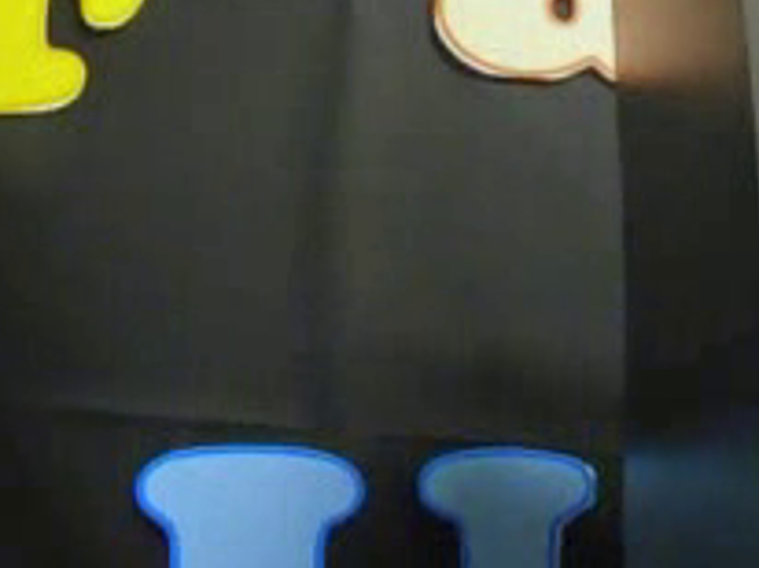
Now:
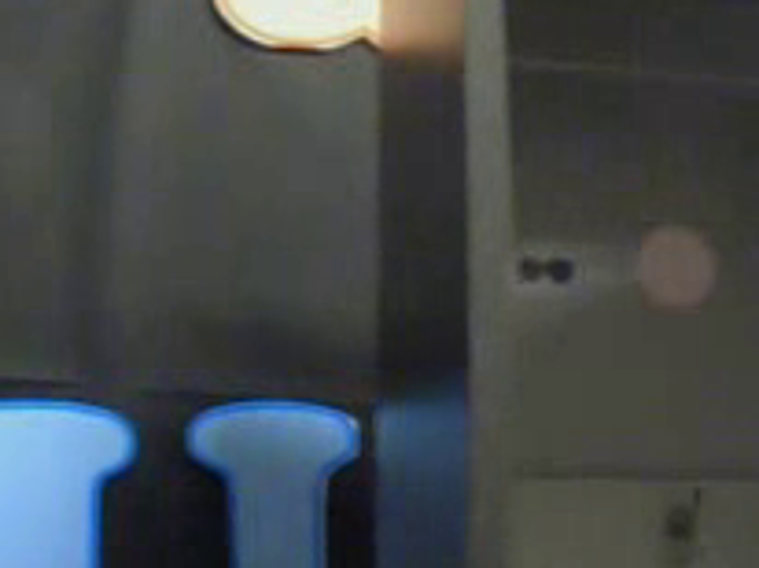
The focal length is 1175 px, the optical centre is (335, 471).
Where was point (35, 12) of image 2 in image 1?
[249, 42]
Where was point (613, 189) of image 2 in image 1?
out of view
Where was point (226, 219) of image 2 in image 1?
[461, 255]
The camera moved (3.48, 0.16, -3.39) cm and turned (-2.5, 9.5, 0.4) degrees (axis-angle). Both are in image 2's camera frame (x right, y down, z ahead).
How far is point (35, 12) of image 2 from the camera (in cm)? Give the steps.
Same point in image 1: (249, 42)
Lens distortion: too large to triangulate
Depth by eye ≈ 87.7 cm
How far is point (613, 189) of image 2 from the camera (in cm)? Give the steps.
Same point in image 1: out of view, so can't triangulate
Depth by eye ≈ 74.0 cm
